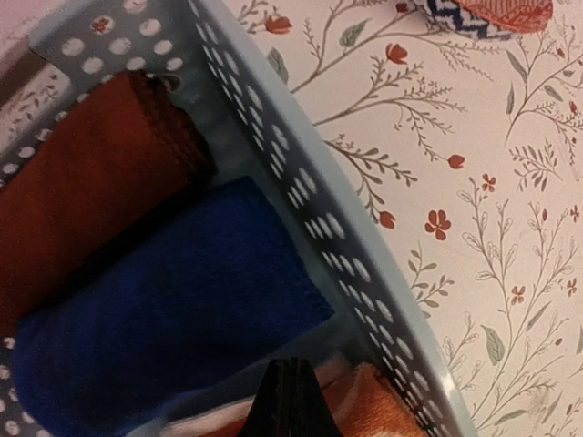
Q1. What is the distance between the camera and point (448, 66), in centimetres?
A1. 16.6 centimetres

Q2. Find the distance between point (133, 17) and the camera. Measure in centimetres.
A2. 9.3 centimetres

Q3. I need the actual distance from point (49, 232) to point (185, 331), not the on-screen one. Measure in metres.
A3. 0.071 metres

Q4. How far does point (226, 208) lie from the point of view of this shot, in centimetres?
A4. 9.5 centimetres

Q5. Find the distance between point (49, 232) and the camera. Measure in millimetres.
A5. 98 millimetres

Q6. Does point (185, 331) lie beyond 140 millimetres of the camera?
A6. no

